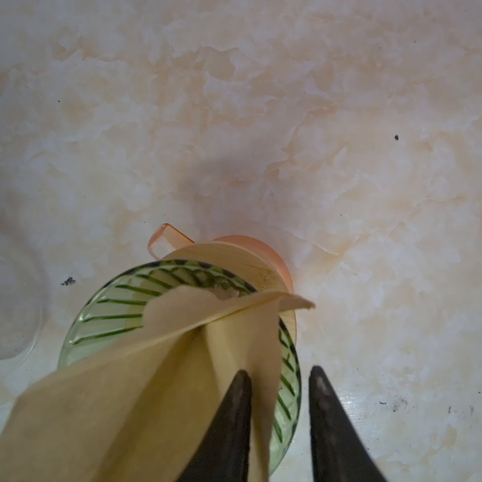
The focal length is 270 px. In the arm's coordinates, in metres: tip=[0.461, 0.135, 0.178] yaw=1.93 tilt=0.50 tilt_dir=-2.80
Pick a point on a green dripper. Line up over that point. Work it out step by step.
Green dripper: at (103, 304)
Spot straight below the gripper: (274, 382)
Offset right in the image ≈ -0.067 m
Offset up in the image ≈ 0.024 m
Image right, in the arm's axes = (cos(yaw), sin(yaw)) = (cos(1.93), sin(1.93)) = (-0.352, 0.936)
Image up, in the arm's axes = (-sin(yaw), cos(yaw)) = (-0.936, -0.352)
Move = offset right × image right + offset up × image up = -0.067 × (-0.352, 0.936) + 0.024 × (-0.936, -0.352) = (0.001, -0.071) m
New position = tip + move = (0.461, 0.135) + (0.001, -0.071) = (0.462, 0.064) m
Distance to move = √(0.001² + (-0.071)²) = 0.071 m
Lined up before the move (within 0.02 m)? 0.071 ≥ 0.02, so no
